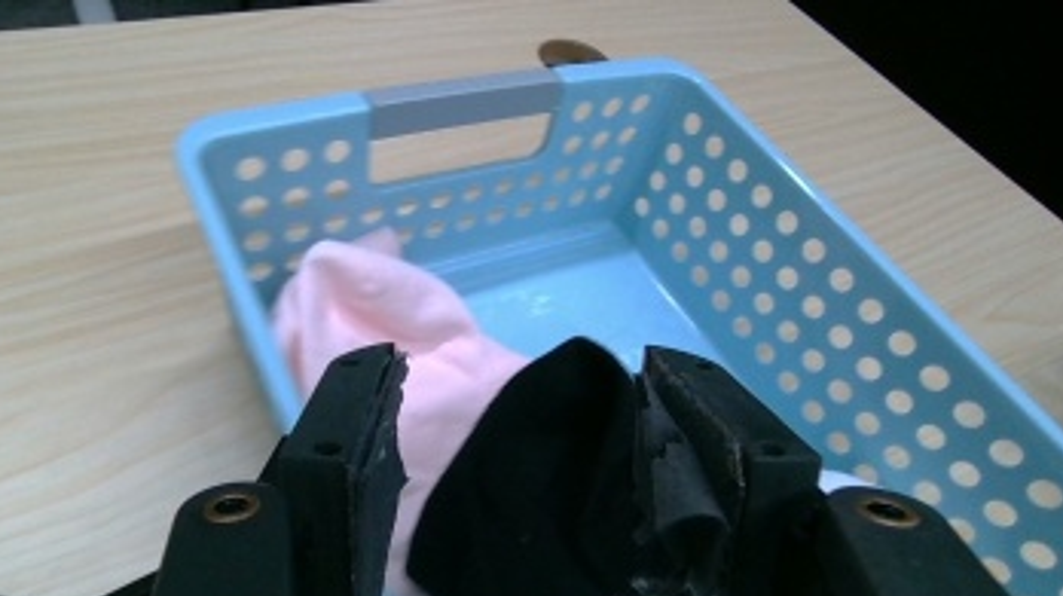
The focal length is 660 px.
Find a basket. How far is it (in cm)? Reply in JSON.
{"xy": [652, 236], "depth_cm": 31.3}
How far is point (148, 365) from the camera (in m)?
0.245
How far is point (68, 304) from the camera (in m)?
0.252
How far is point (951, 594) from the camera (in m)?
0.057
